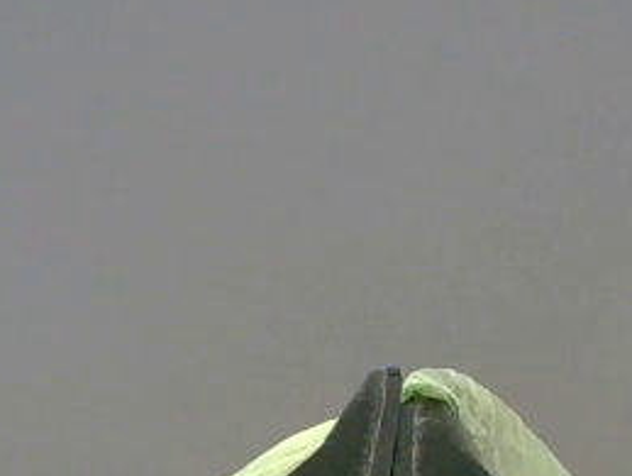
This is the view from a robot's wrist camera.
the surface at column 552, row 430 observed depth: 61.3 cm
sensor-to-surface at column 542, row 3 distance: 54.5 cm
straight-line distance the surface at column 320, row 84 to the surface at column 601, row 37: 16.7 cm
